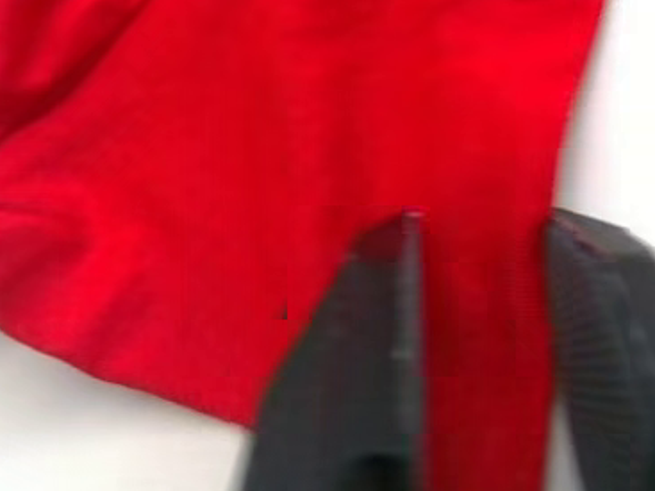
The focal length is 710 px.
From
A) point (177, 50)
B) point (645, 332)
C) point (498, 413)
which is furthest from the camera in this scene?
point (177, 50)

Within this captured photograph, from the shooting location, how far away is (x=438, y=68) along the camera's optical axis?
0.345 ft

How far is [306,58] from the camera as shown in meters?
0.112

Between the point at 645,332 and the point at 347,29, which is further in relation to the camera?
the point at 347,29

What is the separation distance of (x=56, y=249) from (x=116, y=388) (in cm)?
2.5

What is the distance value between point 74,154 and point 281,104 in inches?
1.59

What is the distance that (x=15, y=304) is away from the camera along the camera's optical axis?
0.379 feet

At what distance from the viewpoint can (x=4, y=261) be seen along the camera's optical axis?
116 mm

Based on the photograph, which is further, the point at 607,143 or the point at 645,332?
the point at 607,143

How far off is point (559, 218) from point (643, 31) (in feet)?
0.137

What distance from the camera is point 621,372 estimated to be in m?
0.066

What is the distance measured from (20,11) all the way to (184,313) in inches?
2.62

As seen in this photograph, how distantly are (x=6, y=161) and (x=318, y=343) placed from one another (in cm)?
8.8

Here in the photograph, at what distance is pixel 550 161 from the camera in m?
0.093

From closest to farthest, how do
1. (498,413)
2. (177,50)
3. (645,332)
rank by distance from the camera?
1. (645,332)
2. (498,413)
3. (177,50)

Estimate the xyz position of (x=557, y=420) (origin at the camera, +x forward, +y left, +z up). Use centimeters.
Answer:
(9.1, -3.0, -2.3)

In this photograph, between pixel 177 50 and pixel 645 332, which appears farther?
pixel 177 50

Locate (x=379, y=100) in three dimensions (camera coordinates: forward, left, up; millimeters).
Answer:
(108, -8, 23)

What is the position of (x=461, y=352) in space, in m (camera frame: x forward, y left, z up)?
(0.093, -0.018, -0.014)

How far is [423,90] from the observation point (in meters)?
0.105

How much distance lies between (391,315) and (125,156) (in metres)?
0.072

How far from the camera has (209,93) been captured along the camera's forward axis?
0.399 feet

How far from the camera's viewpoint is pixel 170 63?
0.411 feet
